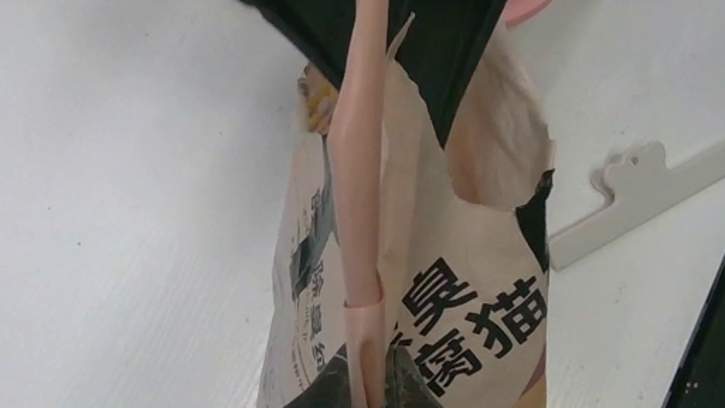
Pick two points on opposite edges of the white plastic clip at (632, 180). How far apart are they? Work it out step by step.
Physical span: about 4.4 cm
Edges: (619, 156), (653, 216)
Span in the image = sqrt((653 - 619)^2 + (216 - 156)^2) = 69 px
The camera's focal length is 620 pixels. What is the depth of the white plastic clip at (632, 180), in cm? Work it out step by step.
Distance from the camera = focal length * physical span / span in the image = 620 * 4.4 / 69 = 39.5 cm
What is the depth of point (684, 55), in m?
0.415
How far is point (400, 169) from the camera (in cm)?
14.9
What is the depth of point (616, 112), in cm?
40.6
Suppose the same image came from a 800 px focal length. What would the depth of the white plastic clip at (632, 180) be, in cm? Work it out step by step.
Distance from the camera = focal length * physical span / span in the image = 800 * 4.4 / 69 = 51.0 cm
